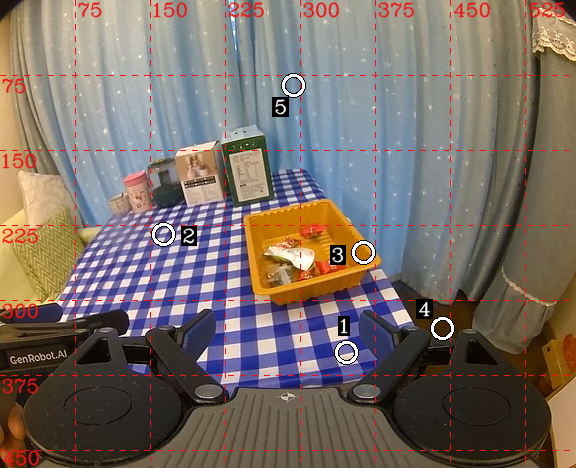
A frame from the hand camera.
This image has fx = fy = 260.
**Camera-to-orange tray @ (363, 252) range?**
46.8 cm

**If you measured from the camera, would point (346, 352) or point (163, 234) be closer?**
point (346, 352)

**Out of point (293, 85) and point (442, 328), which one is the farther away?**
point (442, 328)

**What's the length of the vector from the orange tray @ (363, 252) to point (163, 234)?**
55.4 cm

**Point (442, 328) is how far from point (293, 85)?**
131.8 cm

